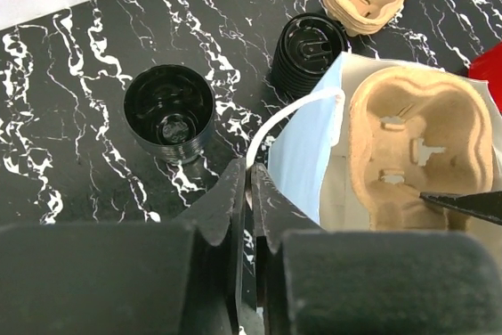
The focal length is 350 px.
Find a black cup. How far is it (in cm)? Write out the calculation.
Position in the image: (311, 40)
Edges: (274, 84), (331, 19)
Apparent size = √((331 - 274)² + (84 - 19)²) = 86 px
Physical size ≈ 12.0 cm
Depth = focal length · physical size / apparent size = 350 · 12.0 / 86 = 48.8 cm
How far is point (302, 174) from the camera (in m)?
0.24
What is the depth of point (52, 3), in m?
0.49
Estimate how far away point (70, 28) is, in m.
0.50
